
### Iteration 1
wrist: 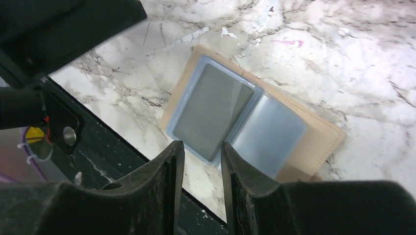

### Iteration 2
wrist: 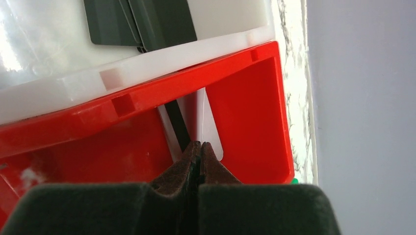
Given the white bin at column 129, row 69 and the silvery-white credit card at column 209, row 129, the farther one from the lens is the silvery-white credit card.
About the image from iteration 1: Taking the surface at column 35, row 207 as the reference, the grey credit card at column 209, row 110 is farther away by 17.8 centimetres.
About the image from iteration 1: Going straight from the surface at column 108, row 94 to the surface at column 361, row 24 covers 28.4 centimetres.
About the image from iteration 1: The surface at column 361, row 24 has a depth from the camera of 16.0 centimetres.
